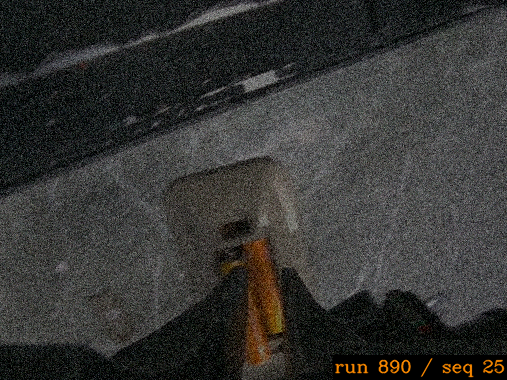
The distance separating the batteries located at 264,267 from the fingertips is nine millimetres.
